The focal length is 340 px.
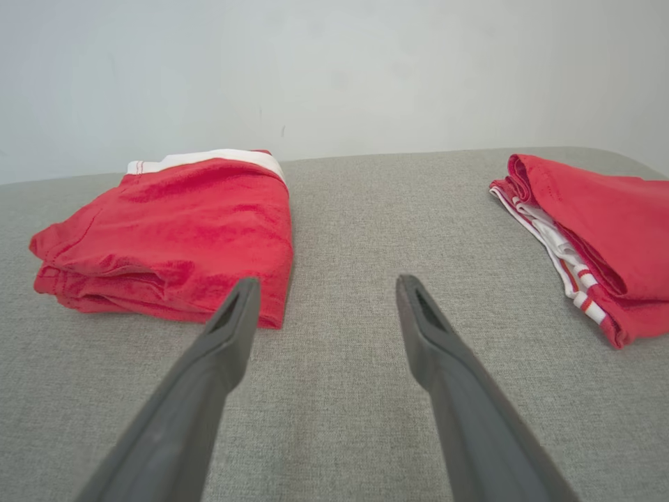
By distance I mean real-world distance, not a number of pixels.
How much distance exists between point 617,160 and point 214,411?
1.821 feet

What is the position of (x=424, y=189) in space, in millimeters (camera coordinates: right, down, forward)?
(90, -61, 343)

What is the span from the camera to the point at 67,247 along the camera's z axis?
0.731 ft

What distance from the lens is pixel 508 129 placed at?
0.607m

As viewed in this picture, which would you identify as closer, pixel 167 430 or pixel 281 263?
pixel 167 430

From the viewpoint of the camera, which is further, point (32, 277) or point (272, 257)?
point (32, 277)

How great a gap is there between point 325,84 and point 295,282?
1.513 feet

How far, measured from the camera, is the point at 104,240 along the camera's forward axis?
22.9 cm

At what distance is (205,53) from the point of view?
22.69 inches

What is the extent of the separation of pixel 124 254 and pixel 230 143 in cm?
49.3

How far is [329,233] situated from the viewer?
0.286m

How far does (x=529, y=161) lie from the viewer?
0.910ft

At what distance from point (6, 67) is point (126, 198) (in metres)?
0.606

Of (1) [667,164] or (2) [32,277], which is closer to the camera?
(2) [32,277]

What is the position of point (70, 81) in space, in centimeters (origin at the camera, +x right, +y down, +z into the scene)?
(-46.5, -29.8, 60.9)

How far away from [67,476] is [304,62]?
1.960 feet

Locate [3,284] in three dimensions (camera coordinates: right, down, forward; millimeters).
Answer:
(-271, 27, 270)

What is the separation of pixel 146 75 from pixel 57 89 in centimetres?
17.6

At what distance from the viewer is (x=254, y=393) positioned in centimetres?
18.1

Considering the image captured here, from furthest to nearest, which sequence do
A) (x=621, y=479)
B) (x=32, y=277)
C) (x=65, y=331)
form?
1. (x=32, y=277)
2. (x=65, y=331)
3. (x=621, y=479)

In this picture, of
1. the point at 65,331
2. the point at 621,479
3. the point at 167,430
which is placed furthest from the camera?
the point at 65,331

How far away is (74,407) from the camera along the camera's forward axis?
184 mm

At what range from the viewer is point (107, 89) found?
0.613 meters
